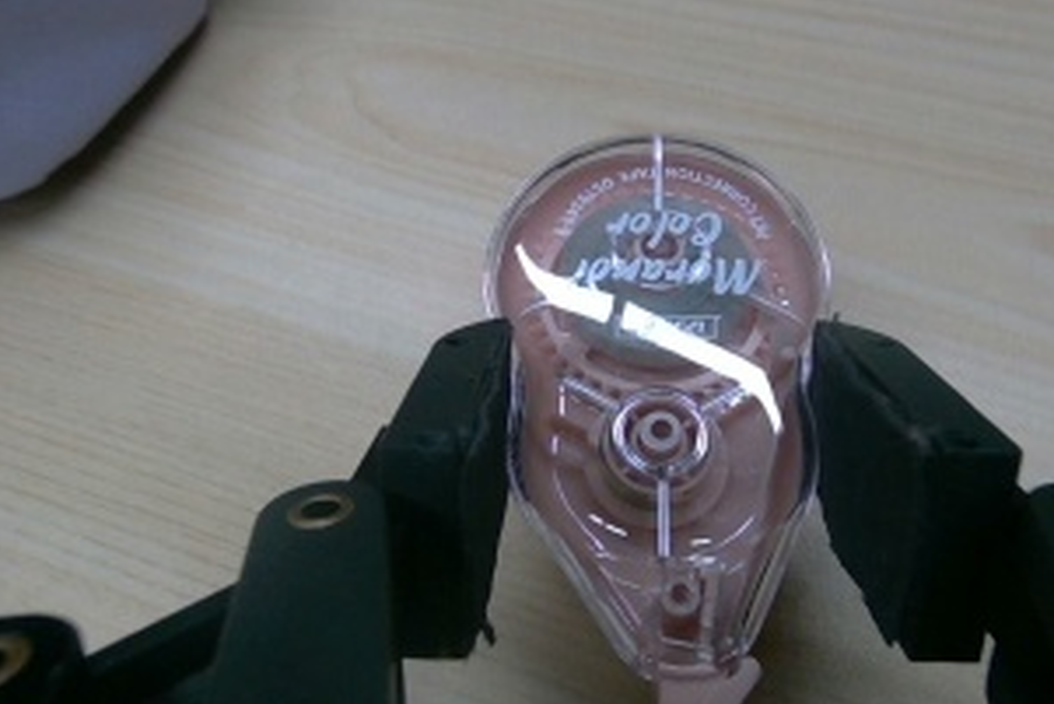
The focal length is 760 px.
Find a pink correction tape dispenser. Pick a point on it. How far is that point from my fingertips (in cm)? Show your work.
Where the fingertips would meet: at (653, 387), depth ≈ 11.2 cm
Pink correction tape dispenser: at (653, 264), depth ≈ 9.5 cm
Ahead = object depth - fingertip depth = 9.5 - 11.2 = -1.7 cm
Right of the fingertips ≈ -0.1 cm
Down from the fingertips ≈ -1.7 cm
Total distance = sqrt(ahead^2 + right^2 + down^2) = sqrt((-1.7)^2 + (-0.1)^2 + (-1.7)^2) = 2.4 cm
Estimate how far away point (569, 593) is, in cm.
11.8
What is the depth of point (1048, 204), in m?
0.16
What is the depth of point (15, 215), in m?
0.16
